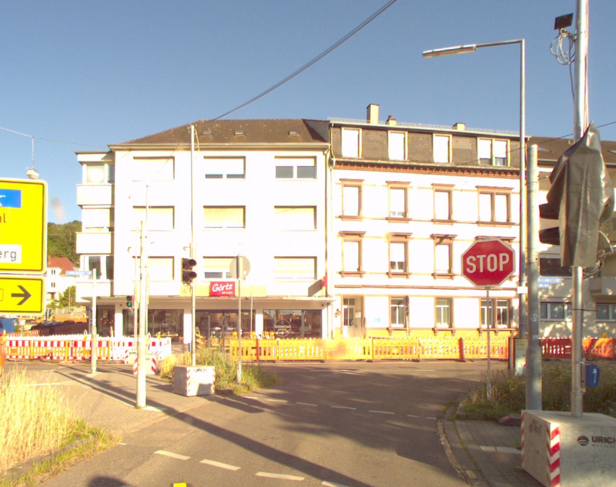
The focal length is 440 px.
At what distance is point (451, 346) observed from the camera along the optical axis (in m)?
21.2

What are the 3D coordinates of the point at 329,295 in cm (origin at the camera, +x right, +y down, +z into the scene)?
(112, 309, 2622)

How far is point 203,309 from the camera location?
2498 cm

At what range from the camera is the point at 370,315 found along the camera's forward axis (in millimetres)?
26845

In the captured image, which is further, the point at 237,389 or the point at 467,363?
the point at 467,363

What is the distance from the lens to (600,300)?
1253 inches

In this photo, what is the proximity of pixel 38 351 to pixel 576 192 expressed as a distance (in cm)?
2073

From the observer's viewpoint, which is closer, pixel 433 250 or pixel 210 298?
pixel 210 298

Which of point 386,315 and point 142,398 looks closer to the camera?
point 142,398

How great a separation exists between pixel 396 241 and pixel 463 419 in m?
21.0

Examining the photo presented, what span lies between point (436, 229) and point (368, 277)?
209 inches

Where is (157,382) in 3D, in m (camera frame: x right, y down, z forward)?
(-4.00, 3.60, 10.76)

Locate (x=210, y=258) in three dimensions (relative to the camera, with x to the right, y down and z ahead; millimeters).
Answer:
(-5858, 866, 25748)

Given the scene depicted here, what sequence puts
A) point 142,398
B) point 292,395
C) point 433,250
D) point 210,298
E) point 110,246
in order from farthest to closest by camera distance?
point 433,250, point 110,246, point 210,298, point 292,395, point 142,398

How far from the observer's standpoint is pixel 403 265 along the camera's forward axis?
28.0m

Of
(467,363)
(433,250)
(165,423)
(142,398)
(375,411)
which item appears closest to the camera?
(165,423)

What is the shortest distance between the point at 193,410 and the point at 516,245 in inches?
1092

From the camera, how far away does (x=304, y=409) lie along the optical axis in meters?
7.86

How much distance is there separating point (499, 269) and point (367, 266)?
1849cm

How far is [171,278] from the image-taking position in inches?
988

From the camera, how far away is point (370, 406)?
27.7 ft

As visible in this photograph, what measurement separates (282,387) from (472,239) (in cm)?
516

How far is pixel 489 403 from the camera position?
7.95 meters
